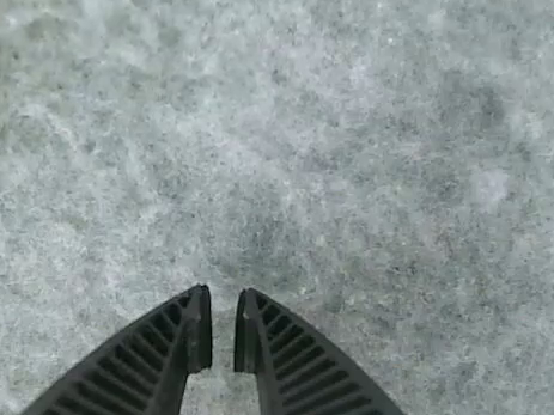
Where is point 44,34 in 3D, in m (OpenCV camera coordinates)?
(-0.063, -0.047, 0.146)

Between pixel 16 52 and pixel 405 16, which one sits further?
pixel 405 16

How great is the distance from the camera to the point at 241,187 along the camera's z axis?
0.153 metres

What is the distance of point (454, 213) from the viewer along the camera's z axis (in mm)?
165

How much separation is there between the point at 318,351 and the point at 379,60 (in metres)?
0.094

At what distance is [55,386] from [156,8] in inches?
4.19

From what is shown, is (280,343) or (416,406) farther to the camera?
(416,406)

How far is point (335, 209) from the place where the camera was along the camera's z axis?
15.8 cm

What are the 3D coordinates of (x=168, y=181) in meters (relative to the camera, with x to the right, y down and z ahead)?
(-0.031, -0.007, 0.150)

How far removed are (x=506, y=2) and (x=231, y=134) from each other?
9.5 centimetres

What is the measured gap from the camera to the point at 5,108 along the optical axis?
143 mm

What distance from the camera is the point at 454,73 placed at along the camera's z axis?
0.167m

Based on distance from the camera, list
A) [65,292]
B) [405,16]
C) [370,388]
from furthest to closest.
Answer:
[405,16]
[65,292]
[370,388]

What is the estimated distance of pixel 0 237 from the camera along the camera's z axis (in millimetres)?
142

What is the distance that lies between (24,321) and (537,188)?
155 millimetres

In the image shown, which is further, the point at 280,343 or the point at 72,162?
the point at 72,162

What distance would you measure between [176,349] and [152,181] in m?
0.057

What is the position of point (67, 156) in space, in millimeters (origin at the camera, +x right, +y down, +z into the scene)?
(-57, -14, 146)

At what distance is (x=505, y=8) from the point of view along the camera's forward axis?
6.74 inches

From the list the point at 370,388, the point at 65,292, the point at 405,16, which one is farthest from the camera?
the point at 405,16

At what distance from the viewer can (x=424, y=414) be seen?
0.525ft

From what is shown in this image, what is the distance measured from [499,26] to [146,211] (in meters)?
0.121

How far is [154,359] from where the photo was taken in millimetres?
104
